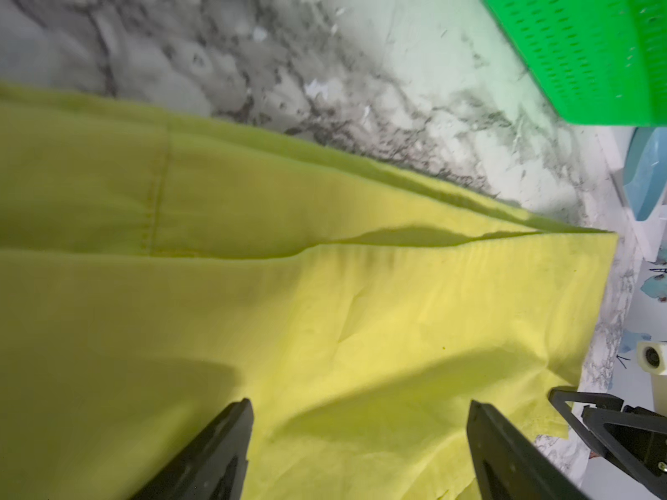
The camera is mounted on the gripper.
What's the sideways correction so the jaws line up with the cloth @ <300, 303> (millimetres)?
Left by 25 millimetres.
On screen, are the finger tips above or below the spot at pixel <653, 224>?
Below.
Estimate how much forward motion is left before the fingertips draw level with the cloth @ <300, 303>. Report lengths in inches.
Approx. 1.6 inches.
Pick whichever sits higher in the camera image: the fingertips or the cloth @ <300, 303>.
The cloth @ <300, 303>.
